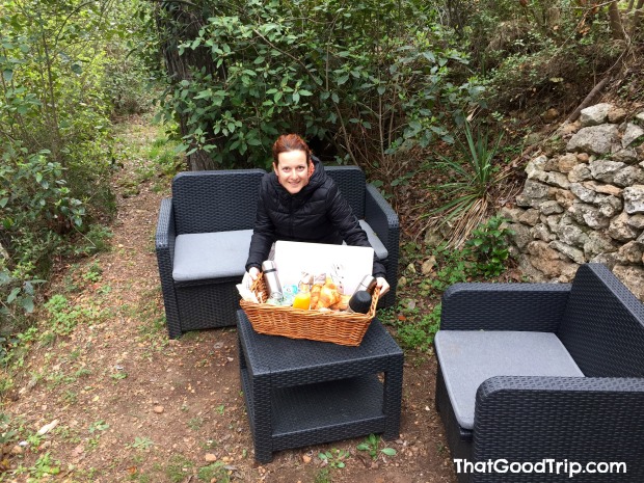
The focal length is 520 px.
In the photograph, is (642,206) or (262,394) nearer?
(262,394)

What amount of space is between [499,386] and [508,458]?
36 cm

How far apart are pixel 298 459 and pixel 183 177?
2.20 meters

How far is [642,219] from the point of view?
124 inches

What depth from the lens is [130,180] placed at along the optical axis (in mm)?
6289

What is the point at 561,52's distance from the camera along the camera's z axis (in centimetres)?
430

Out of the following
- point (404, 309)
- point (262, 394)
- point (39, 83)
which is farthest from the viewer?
point (39, 83)

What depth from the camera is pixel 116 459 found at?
274cm

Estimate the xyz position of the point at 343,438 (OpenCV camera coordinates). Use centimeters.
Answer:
(11, 104, 275)

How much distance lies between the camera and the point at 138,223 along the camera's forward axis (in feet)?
17.3

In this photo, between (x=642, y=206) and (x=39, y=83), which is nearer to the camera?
(x=642, y=206)

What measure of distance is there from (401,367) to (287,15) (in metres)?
2.80

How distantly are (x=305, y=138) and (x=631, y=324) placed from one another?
320 centimetres

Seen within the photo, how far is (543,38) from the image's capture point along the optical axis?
4.70 m

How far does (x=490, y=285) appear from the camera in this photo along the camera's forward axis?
274 cm

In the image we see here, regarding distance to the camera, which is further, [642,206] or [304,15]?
[304,15]

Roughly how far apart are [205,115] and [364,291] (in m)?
2.33

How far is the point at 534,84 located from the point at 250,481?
3884mm

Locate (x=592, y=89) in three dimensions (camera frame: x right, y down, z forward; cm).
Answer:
(213, -120, 411)

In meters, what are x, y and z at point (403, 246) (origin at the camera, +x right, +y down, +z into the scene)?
(0.70, 0.04, 4.45)

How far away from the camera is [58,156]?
15.9 ft

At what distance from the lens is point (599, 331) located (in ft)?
7.81

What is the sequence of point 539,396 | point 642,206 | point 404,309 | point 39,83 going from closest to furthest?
point 539,396 → point 642,206 → point 404,309 → point 39,83
